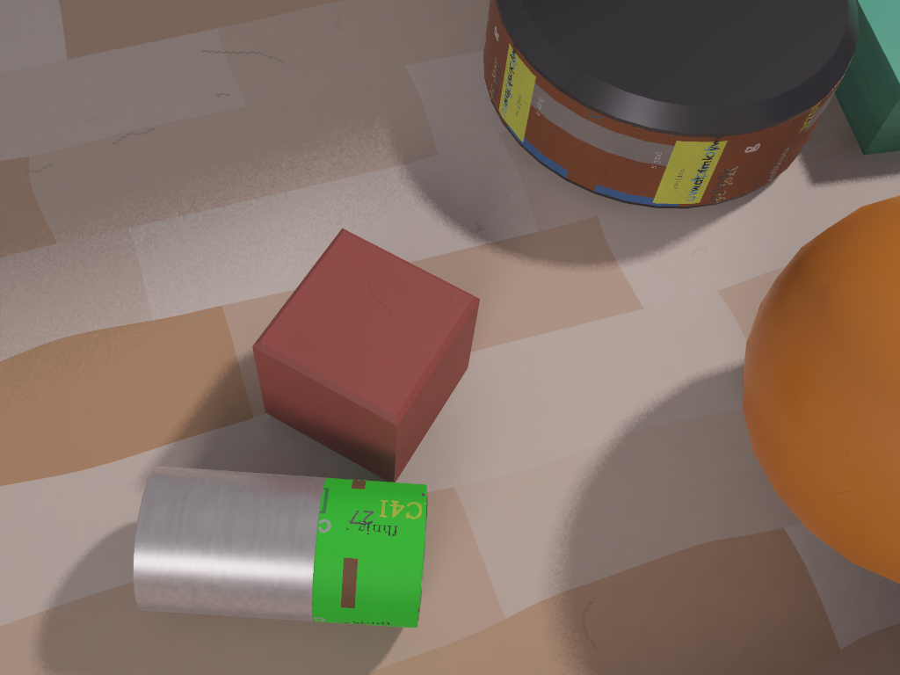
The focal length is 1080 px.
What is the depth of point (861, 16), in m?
0.262
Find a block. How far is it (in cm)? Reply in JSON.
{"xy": [366, 353], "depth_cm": 19.8}
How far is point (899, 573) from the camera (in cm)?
18.7
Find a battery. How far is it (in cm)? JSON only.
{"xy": [280, 547], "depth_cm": 18.6}
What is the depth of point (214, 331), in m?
0.234
